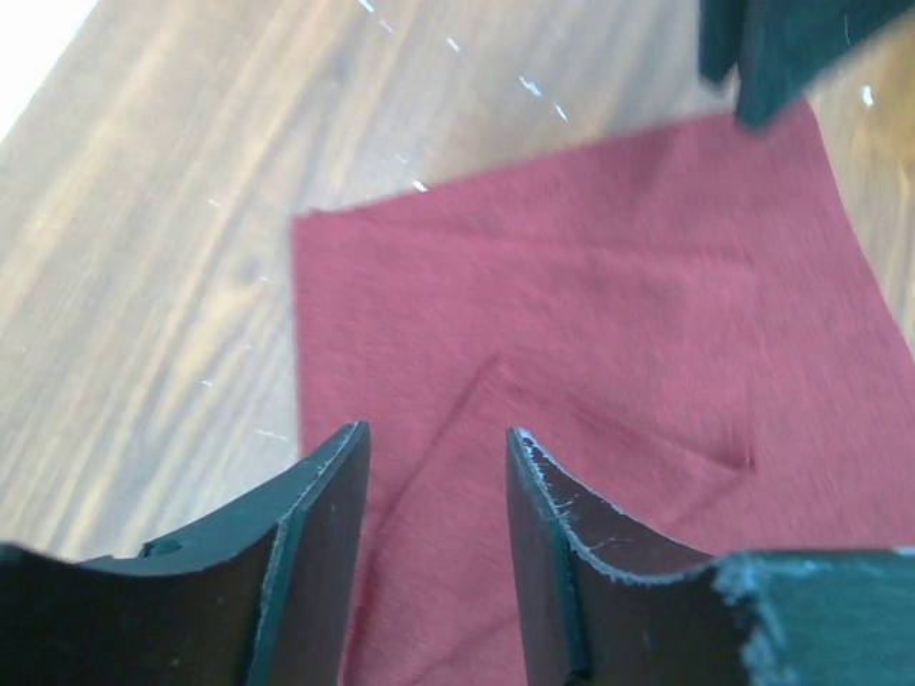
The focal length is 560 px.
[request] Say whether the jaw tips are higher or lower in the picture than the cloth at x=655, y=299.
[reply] In the picture, the jaw tips appear lower than the cloth at x=655, y=299.
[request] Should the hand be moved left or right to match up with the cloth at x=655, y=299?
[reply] Looks like right.
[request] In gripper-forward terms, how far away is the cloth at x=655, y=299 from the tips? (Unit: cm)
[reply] Around 11.6 centimeters forward.
